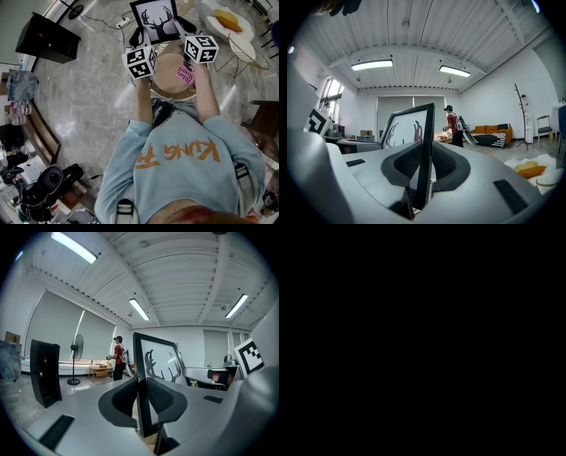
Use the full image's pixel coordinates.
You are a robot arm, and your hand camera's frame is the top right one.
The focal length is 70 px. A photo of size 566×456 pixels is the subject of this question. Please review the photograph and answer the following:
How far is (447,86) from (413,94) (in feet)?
6.01

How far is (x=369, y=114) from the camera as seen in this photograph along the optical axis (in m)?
2.42

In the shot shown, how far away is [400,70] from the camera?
6.253ft

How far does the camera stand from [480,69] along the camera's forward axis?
1738 mm

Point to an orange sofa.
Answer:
(491, 131)

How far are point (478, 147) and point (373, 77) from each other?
451.2 cm

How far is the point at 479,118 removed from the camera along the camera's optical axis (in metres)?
2.46

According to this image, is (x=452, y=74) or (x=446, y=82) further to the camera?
(x=446, y=82)

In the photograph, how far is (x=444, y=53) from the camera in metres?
1.37

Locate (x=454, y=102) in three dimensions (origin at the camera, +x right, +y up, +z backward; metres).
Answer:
(1.533, 0.404, -3.489)

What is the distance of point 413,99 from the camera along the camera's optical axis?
10.450 feet

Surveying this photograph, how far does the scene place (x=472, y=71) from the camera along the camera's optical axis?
2085mm

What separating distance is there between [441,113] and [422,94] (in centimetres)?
140.0

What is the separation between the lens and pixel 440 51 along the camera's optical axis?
1.37 metres

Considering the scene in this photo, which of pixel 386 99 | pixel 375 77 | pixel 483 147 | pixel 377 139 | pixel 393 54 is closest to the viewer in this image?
pixel 393 54

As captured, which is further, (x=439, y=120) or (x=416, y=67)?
(x=439, y=120)

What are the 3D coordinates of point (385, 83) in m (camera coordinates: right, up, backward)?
(-1.748, 1.102, -2.419)

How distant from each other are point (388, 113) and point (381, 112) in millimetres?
320
